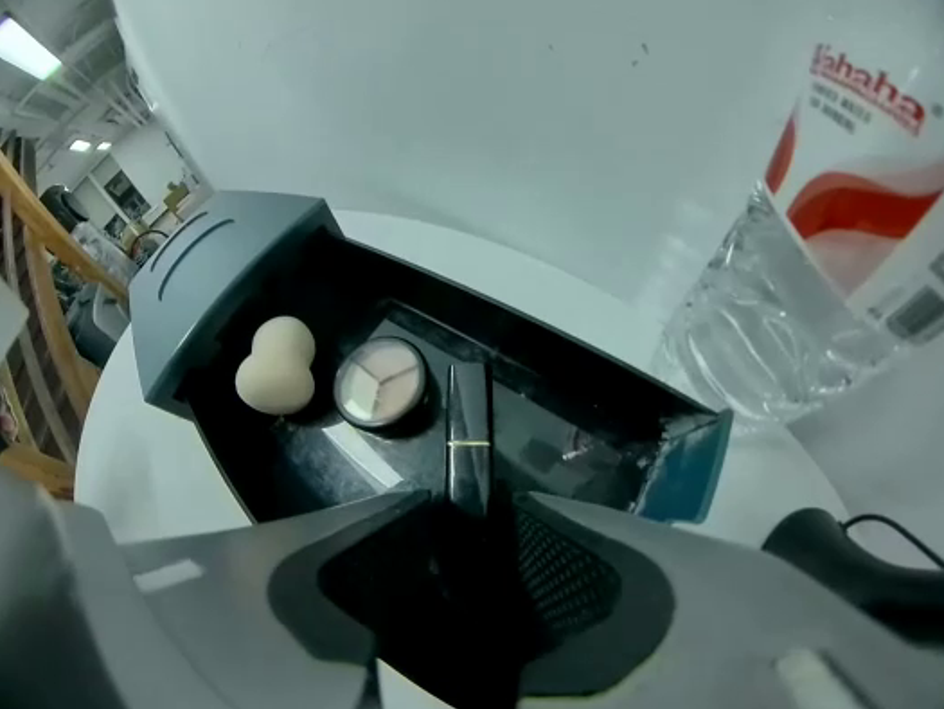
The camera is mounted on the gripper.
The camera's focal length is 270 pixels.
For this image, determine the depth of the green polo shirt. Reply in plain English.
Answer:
I can't see the green polo shirt here.
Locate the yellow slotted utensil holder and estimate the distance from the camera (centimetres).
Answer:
I can't spot any yellow slotted utensil holder.
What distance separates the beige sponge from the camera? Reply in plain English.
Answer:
That's 11.6 centimeters.
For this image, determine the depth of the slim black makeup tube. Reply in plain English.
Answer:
The camera is 11.3 centimeters from the slim black makeup tube.
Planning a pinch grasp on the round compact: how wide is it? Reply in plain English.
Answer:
4.8 centimeters or so.
